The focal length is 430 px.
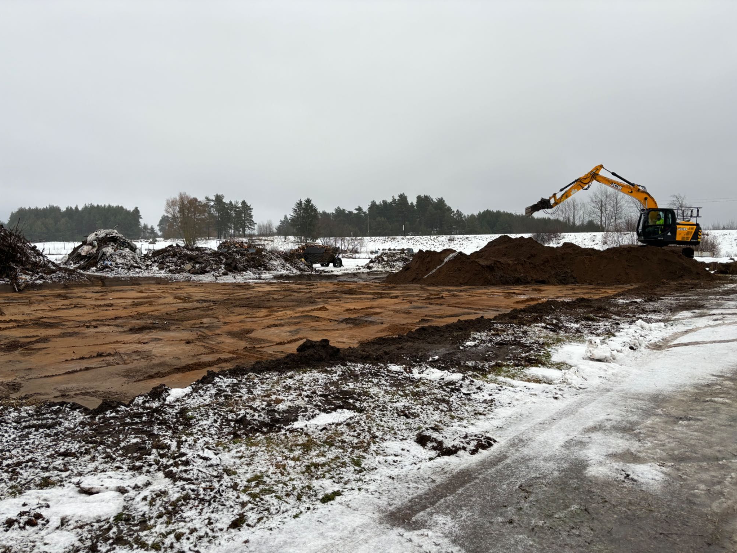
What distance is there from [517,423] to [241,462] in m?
2.00

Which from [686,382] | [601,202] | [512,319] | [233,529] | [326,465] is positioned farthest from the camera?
[601,202]

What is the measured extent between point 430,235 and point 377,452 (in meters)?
67.6

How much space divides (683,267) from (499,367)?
17.6m

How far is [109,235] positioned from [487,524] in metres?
28.3

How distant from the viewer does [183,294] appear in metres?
13.2

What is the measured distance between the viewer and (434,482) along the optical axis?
2.40 meters

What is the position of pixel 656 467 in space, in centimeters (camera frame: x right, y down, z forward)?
(170, 113, 253)

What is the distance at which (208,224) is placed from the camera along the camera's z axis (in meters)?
65.5

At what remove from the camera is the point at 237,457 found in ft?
8.44

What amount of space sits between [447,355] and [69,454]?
362 cm

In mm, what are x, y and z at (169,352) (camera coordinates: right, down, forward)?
(-2475, 942, 5328)

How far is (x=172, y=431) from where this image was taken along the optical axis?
2841 millimetres

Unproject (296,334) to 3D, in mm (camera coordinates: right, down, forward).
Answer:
(-1118, 895, 6609)

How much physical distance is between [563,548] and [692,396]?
2.76m

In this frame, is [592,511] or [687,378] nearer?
[592,511]

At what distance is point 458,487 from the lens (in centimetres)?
235

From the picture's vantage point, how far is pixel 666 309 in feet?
29.4

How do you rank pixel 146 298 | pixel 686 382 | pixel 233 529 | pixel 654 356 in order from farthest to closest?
pixel 146 298, pixel 654 356, pixel 686 382, pixel 233 529

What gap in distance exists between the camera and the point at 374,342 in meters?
5.70

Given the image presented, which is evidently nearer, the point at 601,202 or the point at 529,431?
the point at 529,431

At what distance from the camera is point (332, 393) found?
363cm

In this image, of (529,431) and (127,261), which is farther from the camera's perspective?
(127,261)
